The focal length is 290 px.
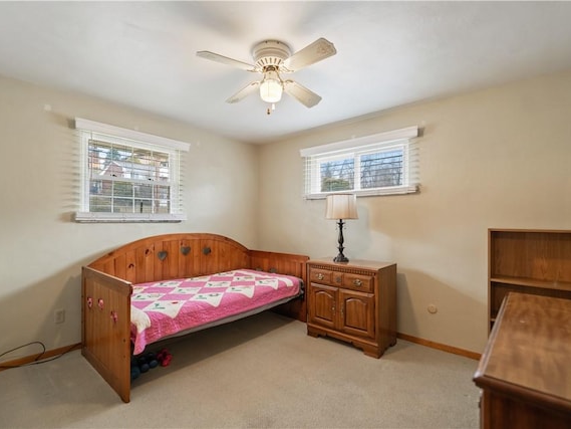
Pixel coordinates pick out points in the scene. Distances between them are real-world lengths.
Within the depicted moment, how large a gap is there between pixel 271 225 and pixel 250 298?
1619 mm

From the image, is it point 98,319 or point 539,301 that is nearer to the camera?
point 539,301

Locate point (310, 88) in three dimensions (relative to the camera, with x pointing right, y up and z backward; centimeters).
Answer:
(22, 111, -259)

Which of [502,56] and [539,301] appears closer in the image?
[539,301]

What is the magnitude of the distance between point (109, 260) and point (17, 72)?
1.73 metres

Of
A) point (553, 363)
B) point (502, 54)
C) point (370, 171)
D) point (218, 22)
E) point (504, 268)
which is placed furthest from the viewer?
point (370, 171)

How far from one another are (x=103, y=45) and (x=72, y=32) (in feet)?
0.57

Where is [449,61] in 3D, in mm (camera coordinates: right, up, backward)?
(1196, 1119, -2163)

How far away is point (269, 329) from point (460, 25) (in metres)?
3.10

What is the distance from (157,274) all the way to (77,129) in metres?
1.64

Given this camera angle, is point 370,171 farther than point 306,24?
Yes

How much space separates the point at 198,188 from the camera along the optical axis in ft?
12.1

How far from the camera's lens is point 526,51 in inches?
80.0

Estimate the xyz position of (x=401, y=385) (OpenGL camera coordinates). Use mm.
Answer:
(855, -1259, -2166)

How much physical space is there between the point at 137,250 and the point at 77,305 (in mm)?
709

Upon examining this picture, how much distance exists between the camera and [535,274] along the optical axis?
2321 mm

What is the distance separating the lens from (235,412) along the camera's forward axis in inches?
72.4

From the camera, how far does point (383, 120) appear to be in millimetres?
3185

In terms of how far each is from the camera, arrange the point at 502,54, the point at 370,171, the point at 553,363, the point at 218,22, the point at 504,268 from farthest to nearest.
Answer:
the point at 370,171 → the point at 504,268 → the point at 502,54 → the point at 218,22 → the point at 553,363

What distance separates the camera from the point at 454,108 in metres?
2.76

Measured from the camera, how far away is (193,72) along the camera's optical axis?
2.28 metres

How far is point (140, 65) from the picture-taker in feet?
7.11

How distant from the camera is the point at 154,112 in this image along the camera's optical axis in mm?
3121
